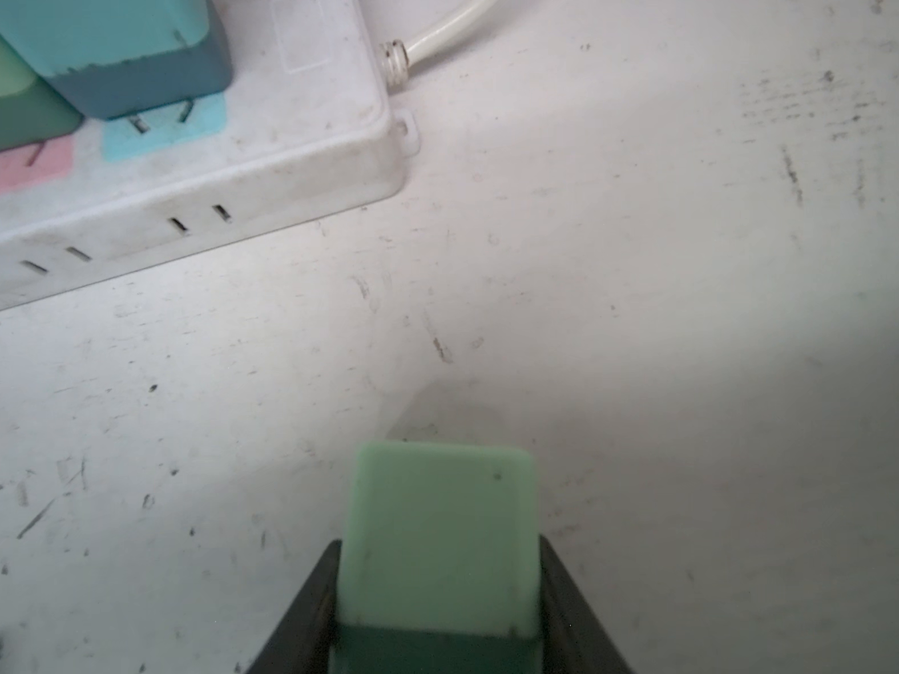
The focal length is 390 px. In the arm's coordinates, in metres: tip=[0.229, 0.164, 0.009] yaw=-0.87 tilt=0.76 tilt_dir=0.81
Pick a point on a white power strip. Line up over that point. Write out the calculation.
White power strip: pixel (245, 178)
Spot straight below the gripper: (434, 550)
Gap right in the picture ~ -0.049 m
Gap up in the picture ~ 0.090 m
Picture right, in the arm's axes = (cos(yaw), sin(yaw)) = (cos(-0.87), sin(-0.87)) = (0.645, -0.764)
Picture up, in the arm's axes = (-sin(yaw), cos(yaw)) = (0.764, 0.645)
Move = gap right * picture right + gap up * picture up = -0.049 * (0.645, -0.764) + 0.090 * (0.764, 0.645) = (0.037, 0.095) m
Goal = tip + move = (0.229, 0.164) + (0.037, 0.095) = (0.266, 0.259) m
Length of the move = sqrt(0.037**2 + 0.095**2) = 0.102 m
Lined up to begin with (within 0.02 m)? 0.102 >= 0.02, so no
